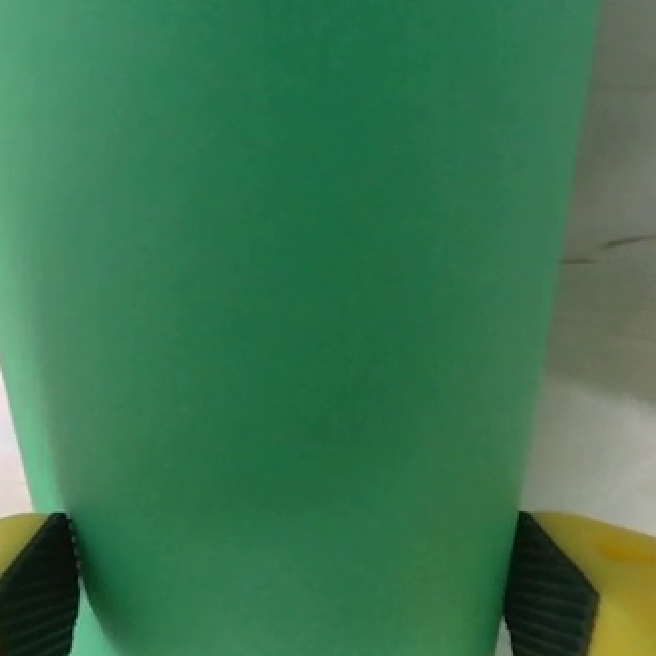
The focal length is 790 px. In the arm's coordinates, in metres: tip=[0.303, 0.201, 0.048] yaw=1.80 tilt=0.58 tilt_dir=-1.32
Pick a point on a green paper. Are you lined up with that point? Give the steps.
Green paper: at (260, 21)
Going straight down, the gripper lands at: (288, 552)
Error right in the image ≈ 0.004 m
Error up in the image ≈ 0.063 m
Image right, in the arm's axes = (cos(yaw), sin(yaw)) = (cos(1.80), sin(1.80)) = (-0.227, 0.974)
Image up, in the arm's axes = (-sin(yaw), cos(yaw)) = (-0.974, -0.227)
Move = error right × image right + error up × image up = 0.004 × (-0.227, 0.974) + 0.063 × (-0.974, -0.227) = (-0.062, -0.010) m
Target = tip + move = (0.303, 0.201) + (-0.062, -0.010) = (0.241, 0.191) m
Length of the move = √((-0.062)² + (-0.010)²) = 0.063 m
Lined up (within 0.02 m)? 0.063 ≥ 0.02, so no
